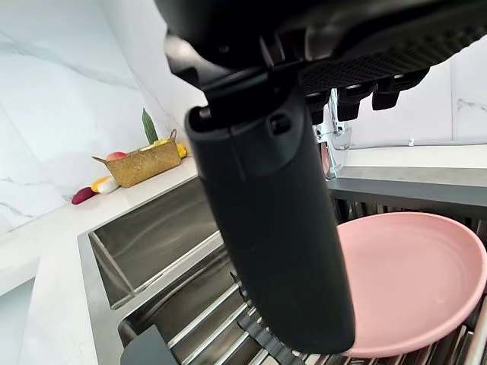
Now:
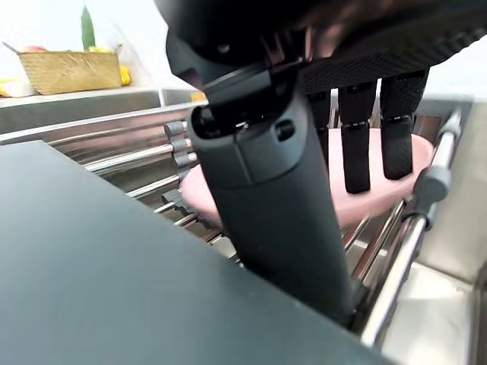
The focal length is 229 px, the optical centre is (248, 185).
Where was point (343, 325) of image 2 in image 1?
out of view
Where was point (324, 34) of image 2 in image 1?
on the gripper
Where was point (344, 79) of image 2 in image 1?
on the gripper
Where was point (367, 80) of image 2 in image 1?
on the gripper
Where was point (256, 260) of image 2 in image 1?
on the gripper
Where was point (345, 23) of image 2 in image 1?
on the gripper
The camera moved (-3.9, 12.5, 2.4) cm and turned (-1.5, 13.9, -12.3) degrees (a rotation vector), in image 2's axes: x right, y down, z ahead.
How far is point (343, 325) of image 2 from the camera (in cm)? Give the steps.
Match in image 1: out of view, so can't triangulate
Depth by eye ≈ 7.1 cm
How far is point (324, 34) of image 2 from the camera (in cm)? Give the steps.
Match in image 1: it moves with the camera, so can't triangulate
Depth by eye ≈ 4.3 cm
